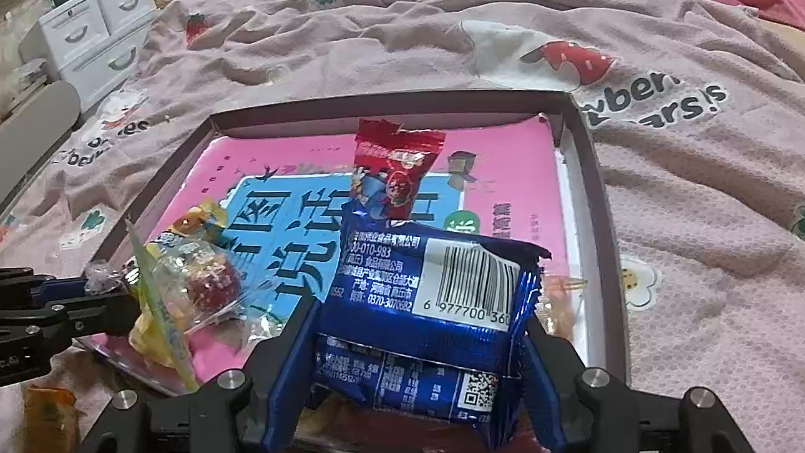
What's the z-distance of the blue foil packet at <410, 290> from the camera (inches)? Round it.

The blue foil packet at <410, 290> sits about 4 in away.

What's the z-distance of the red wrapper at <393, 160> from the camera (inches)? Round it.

The red wrapper at <393, 160> sits about 6 in away.

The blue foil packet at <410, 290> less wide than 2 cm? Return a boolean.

false

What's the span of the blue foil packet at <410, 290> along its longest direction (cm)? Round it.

Estimated 6 cm.

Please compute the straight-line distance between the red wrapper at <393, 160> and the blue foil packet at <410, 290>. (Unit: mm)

The distance is about 58 mm.

